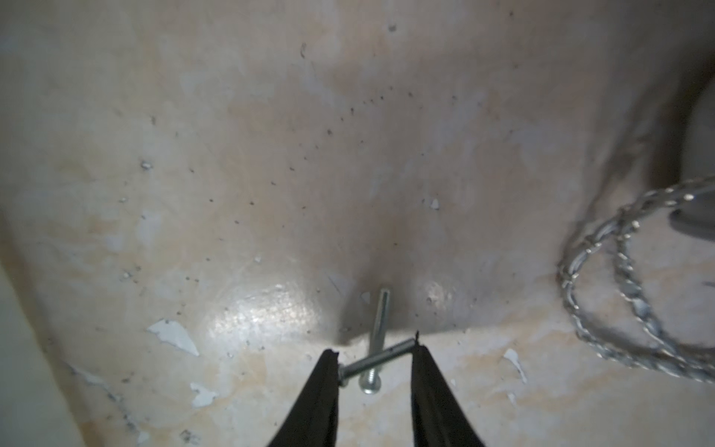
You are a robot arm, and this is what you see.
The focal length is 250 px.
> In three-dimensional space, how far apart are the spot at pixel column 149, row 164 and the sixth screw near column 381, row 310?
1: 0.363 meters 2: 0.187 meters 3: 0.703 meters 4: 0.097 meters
4
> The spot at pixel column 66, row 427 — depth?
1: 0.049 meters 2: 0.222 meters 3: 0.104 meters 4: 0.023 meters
3
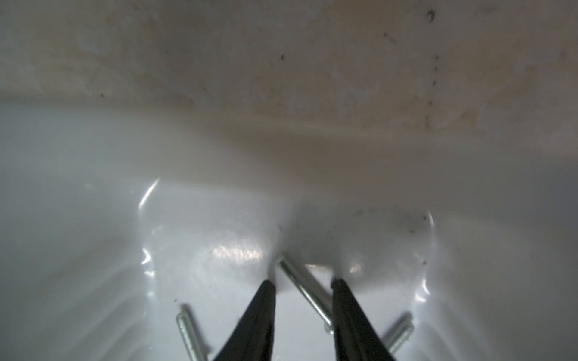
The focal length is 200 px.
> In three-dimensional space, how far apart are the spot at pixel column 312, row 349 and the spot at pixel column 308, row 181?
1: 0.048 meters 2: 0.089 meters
2
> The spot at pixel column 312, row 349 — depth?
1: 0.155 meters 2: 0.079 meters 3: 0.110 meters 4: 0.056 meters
3
